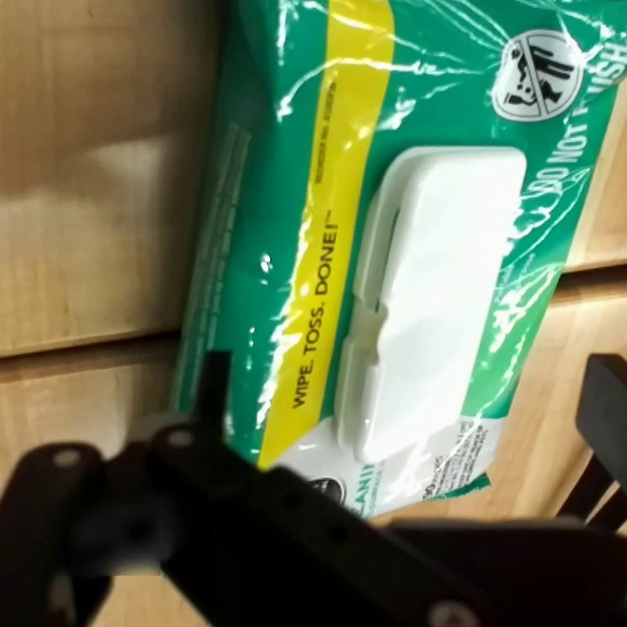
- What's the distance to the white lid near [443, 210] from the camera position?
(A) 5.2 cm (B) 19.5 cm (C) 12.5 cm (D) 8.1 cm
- (B)
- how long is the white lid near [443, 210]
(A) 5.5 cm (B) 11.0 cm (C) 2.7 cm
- (B)
